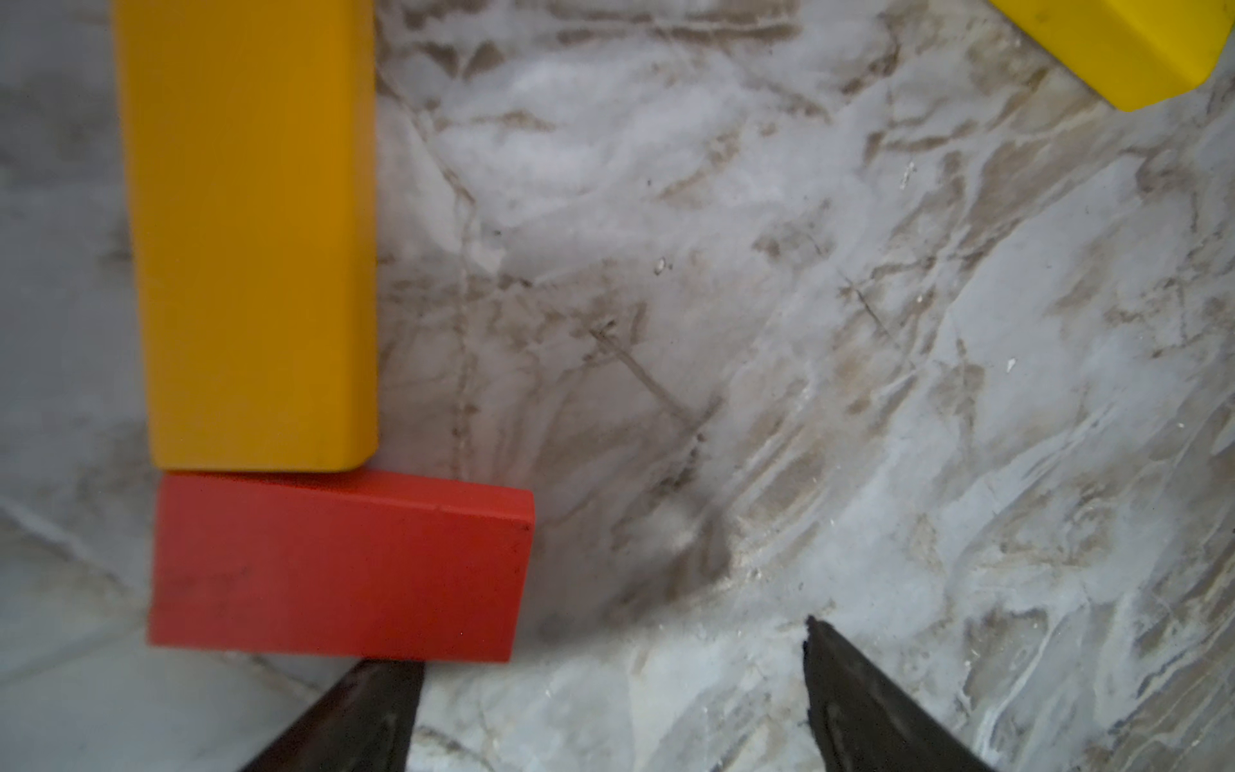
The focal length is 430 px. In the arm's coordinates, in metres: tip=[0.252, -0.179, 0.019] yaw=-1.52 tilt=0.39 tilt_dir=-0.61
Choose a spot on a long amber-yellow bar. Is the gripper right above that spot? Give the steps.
Long amber-yellow bar: at (246, 78)
Spot straight below the gripper: (598, 612)
Offset right in the picture ≈ -0.056 m
Offset up in the picture ≈ 0.099 m
Picture right, in the arm's axes = (cos(yaw), sin(yaw)) = (cos(-1.52), sin(-1.52)) = (0.051, -0.999)
Picture up, in the arm's axes = (-sin(yaw), cos(yaw)) = (0.999, 0.051)
Move = offset right * picture right + offset up * picture up = -0.056 * (0.051, -0.999) + 0.099 * (0.999, 0.051) = (0.096, 0.061) m
Goal = tip + move = (0.252, -0.179) + (0.096, 0.061) = (0.348, -0.118) m
Length of the move = sqrt(0.096^2 + 0.061^2) = 0.114 m
Lined up (within 0.02 m)? 0.114 >= 0.02, so no
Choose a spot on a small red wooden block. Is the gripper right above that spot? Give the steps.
Small red wooden block: at (354, 564)
Spot straight below the gripper: (598, 612)
Offset right in the picture ≈ -0.048 m
Offset up in the picture ≈ 0.025 m
Picture right, in the arm's axes = (cos(yaw), sin(yaw)) = (cos(-1.52), sin(-1.52)) = (0.051, -0.999)
Picture up, in the arm's axes = (-sin(yaw), cos(yaw)) = (0.999, 0.051)
Move = offset right * picture right + offset up * picture up = -0.048 * (0.051, -0.999) + 0.025 * (0.999, 0.051) = (0.023, 0.049) m
Goal = tip + move = (0.252, -0.179) + (0.023, 0.049) = (0.275, -0.130) m
Length of the move = sqrt(0.023^2 + 0.049^2) = 0.054 m
Lined up (within 0.02 m)? 0.054 >= 0.02, so no
